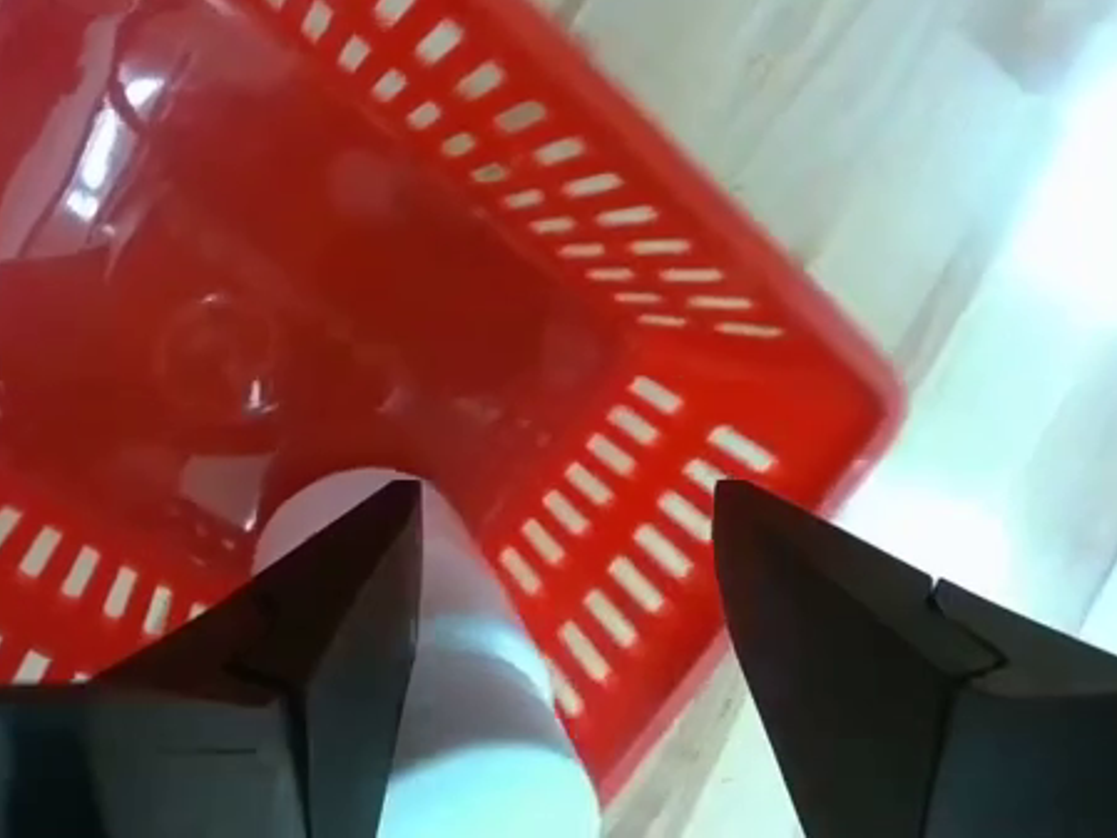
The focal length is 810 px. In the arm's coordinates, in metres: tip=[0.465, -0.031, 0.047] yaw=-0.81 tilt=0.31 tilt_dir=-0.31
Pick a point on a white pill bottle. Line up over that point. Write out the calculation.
White pill bottle: at (426, 665)
Spot straight below the gripper: (490, 430)
Gap right in the picture ≈ -0.025 m
Gap up in the picture ≈ -0.008 m
Picture right, in the arm's axes = (cos(yaw), sin(yaw)) = (cos(-0.81), sin(-0.81)) = (0.689, -0.724)
Picture up, in the arm's axes = (-sin(yaw), cos(yaw)) = (0.724, 0.689)
Move = gap right * picture right + gap up * picture up = -0.025 * (0.689, -0.724) + (-0.008) * (0.724, 0.689) = (-0.023, 0.013) m
Target = tip + move = (0.465, -0.031) + (-0.023, 0.013) = (0.442, -0.018) m
Length of the move = sqrt((-0.023)^2 + 0.013^2) = 0.026 m
Lined up already (within 0.02 m)? 0.026 >= 0.02, so no
